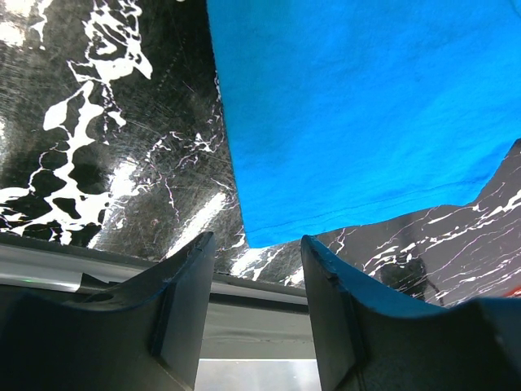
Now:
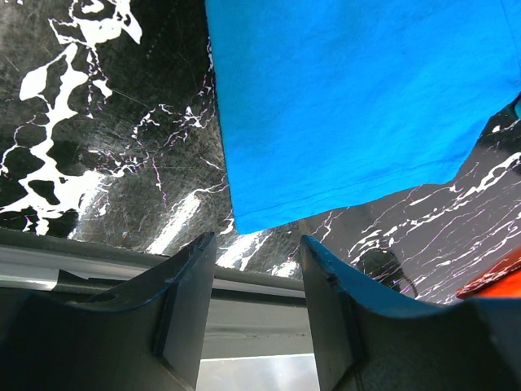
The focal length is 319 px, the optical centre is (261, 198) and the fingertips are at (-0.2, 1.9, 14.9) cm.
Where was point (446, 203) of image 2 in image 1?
[469, 222]
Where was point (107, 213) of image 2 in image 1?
[123, 227]
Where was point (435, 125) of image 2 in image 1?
[454, 149]
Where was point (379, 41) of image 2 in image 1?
[391, 69]
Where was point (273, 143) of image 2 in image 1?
[283, 165]
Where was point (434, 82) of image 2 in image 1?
[452, 107]
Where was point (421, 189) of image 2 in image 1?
[439, 209]
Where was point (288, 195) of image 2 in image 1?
[299, 213]
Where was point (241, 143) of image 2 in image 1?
[250, 166]
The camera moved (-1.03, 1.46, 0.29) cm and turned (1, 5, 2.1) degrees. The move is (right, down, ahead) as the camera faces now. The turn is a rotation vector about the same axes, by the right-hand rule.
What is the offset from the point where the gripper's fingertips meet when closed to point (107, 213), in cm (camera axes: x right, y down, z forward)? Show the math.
Match in image 1: (123, 227)
Lens distortion: small
Without the rotation = (123, 227) rotated by (-1, -5, -2.1) degrees = (90, 240)
Parallax in y = 240 - 213 = 27 px
Pixels from centre = 240 - 198 = 42 px
Depth = (focal length × move down - pixels from centre × move ahead) / parallax = (319 × 1.46 - 42 × 0.29) / 27 = (465.74 - 12.18) / 27 = 453.56 / 27 = 16.8 cm
Right of the camera = (x - centre x) × depth / focal length = (107 - 261) × 16.8 / 319 = -8.1 cm
Down from the camera = (y - centre y) × depth / focal length = (213 - 198) × 16.8 / 319 = 0.8 cm
Offset = (right, down, depth) - fingertips = (-8.1, 0.8, 16.8) - (-0.2, 1.9, 14.9) = (-7.9, -1.1, 1.9) cm
Would closing now pinch that exact spot? no
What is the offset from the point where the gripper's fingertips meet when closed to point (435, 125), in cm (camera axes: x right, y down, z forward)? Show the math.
Match in image 1: (454, 149)
Lens distortion: small
Without the rotation = (454, 149) rotated by (-1, -5, -2.1) degrees = (416, 151)
Parallax in y = 151 - 125 = 26 px
Pixels from centre = 151 - 198 = -47 px
Depth = (focal length × move down - pixels from centre × move ahead) / parallax = (319 × 1.46 - (-47) × 0.29) / 26 = (465.74 - (-13.63)) / 26 = 479.37 / 26 = 18.4 cm
Right of the camera = (x - centre x) × depth / focal length = (435 - 261) × 18.4 / 319 = 10.0 cm
Down from the camera = (y - centre y) × depth / focal length = (125 - 198) × 18.4 / 319 = -4.2 cm
Offset = (right, down, depth) - fingertips = (10.0, -4.2, 18.4) - (-0.2, 1.9, 14.9) = (10.2, -6.1, 3.5) cm
Would closing now pinch that exact spot? no
